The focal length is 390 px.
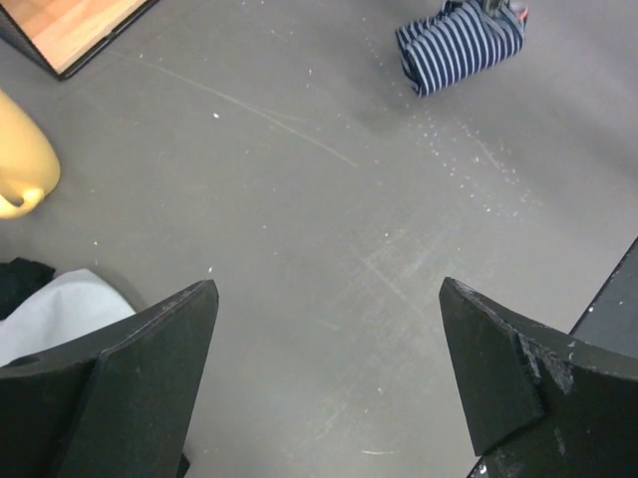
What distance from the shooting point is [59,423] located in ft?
0.211

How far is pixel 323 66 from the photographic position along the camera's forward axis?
42.6 cm

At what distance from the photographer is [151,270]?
0.349 m

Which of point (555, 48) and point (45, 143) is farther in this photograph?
point (555, 48)

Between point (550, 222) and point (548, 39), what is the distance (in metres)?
0.238

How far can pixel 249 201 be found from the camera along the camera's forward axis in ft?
1.231

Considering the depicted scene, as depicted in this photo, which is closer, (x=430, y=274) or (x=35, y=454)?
(x=35, y=454)

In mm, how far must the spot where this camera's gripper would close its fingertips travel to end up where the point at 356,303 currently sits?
214

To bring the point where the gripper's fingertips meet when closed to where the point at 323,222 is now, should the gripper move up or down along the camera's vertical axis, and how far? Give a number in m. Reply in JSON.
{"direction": "up", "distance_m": 0.036}

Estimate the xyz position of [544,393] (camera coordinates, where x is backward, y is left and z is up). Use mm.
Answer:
(-77, -44, -31)

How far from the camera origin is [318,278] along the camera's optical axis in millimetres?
361

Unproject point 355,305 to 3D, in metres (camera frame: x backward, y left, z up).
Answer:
(-0.358, -0.029, -0.060)

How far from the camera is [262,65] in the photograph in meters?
0.419

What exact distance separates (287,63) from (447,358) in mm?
343

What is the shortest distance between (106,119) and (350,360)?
334 millimetres

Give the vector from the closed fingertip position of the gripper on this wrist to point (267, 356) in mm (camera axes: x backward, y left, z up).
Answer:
(-189, 50, -82)

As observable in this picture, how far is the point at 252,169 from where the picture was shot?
384 mm

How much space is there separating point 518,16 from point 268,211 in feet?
0.914

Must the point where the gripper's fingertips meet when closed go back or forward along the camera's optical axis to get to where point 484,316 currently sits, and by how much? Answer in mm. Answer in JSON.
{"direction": "back", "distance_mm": 43}

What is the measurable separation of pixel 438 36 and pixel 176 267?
30.5 centimetres

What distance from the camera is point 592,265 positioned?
39.0 centimetres

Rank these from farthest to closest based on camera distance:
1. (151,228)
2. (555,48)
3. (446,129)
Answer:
1. (555,48)
2. (446,129)
3. (151,228)

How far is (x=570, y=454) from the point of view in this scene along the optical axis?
7.0 centimetres

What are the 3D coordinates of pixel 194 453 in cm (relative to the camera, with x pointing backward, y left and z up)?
(-31.2, 10.5, -17.3)

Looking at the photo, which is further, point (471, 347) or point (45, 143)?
point (45, 143)

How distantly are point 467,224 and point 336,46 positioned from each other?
0.244 meters

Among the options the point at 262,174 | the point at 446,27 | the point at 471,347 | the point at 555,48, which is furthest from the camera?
the point at 555,48
